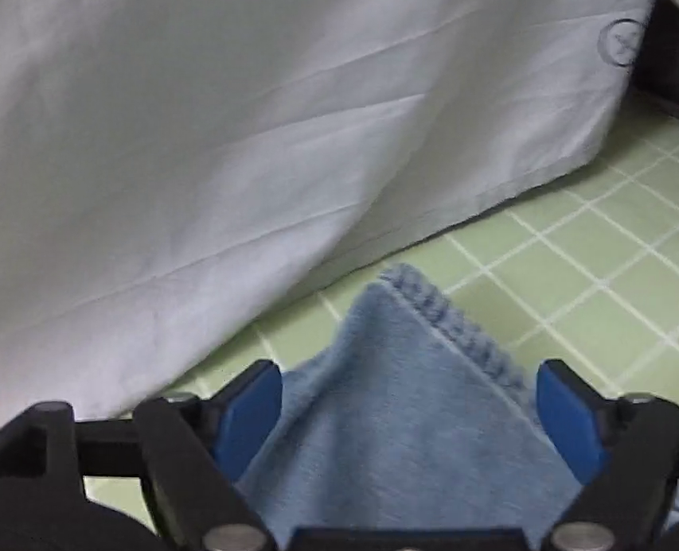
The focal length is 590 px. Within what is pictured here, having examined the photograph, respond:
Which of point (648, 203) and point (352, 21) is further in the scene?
point (648, 203)

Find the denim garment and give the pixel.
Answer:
(410, 436)

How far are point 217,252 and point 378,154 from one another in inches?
3.43

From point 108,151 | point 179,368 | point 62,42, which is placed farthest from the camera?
point 179,368

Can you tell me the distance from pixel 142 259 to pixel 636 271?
0.782 feet

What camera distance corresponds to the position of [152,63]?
205 mm

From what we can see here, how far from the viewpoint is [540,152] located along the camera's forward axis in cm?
29.9

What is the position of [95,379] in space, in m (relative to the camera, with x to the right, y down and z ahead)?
(-0.122, 0.053, 0.275)

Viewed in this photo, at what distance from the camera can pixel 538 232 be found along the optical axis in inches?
11.90

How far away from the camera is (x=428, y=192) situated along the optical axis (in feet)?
0.965

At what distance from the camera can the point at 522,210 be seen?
317mm

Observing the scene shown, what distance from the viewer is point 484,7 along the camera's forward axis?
238mm

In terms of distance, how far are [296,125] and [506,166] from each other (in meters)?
0.119

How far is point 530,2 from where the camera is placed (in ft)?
0.808

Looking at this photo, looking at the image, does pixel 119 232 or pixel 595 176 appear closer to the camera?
pixel 119 232

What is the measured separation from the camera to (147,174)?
0.781 feet

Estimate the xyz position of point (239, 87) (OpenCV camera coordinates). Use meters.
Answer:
(-0.041, -0.075, 0.229)

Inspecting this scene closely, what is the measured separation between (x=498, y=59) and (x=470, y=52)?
0.73 inches
